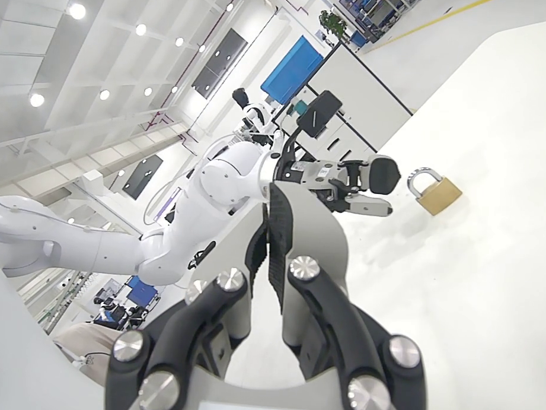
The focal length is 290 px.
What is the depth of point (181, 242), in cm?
53.4
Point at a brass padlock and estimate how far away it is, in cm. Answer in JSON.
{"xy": [443, 193], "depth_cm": 34.1}
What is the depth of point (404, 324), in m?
0.290
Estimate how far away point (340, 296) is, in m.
0.078
